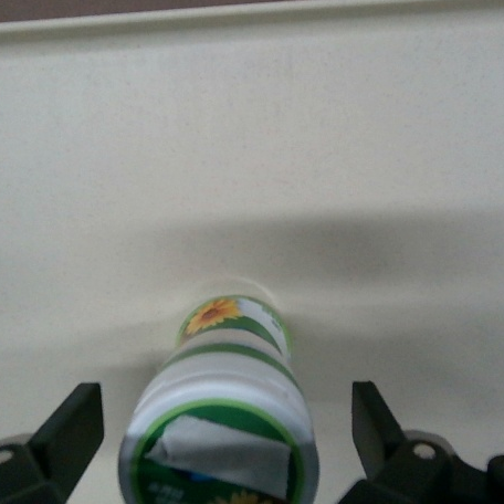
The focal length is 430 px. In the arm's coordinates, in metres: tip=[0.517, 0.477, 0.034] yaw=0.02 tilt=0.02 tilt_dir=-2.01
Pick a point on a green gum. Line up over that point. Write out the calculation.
Green gum: at (223, 427)
Spot straight below the gripper: (229, 385)
Error right in the image ~ 0.002 m
Error up in the image ~ 0.010 m, ignoring height (the point only appears below the landing spot because of the viewpoint)
Image right, in the arm's axes = (cos(yaw), sin(yaw)) = (cos(0.02), sin(0.02)) = (1.000, 0.020)
Image up, in the arm's axes = (-sin(yaw), cos(yaw)) = (-0.020, 1.000)
Move = error right * image right + error up * image up = 0.002 * (1.000, 0.020) + 0.010 * (-0.020, 1.000) = (0.002, 0.010) m
New position = tip + move = (0.517, 0.477) + (0.002, 0.010) = (0.519, 0.487) m
Distance to move = sqrt(0.002**2 + 0.010**2) = 0.010 m
Lined up before moving (within 0.02 m)? 0.010 < 0.02, so yes
